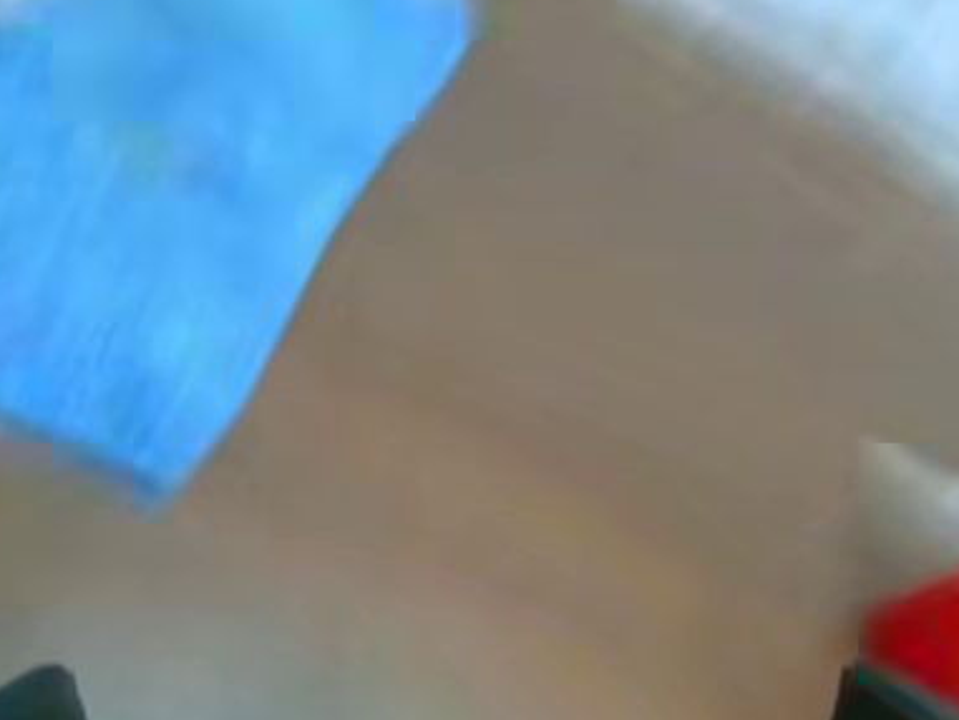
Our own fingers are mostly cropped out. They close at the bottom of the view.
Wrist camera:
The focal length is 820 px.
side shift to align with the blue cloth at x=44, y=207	Left: 13.8 cm.
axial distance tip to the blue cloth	18.3 cm.
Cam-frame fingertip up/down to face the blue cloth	Up.
